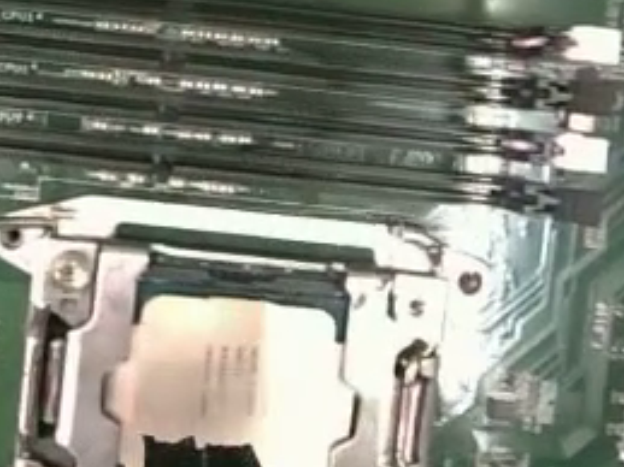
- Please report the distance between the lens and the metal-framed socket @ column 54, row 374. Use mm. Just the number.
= 191
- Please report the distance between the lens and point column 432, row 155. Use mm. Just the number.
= 203
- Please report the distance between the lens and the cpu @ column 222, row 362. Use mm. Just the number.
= 194
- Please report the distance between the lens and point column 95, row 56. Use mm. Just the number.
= 187
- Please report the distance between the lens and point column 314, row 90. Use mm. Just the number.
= 196
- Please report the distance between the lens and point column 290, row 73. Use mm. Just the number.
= 194
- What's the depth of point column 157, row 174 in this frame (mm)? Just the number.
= 193
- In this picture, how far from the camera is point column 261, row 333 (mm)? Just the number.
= 195
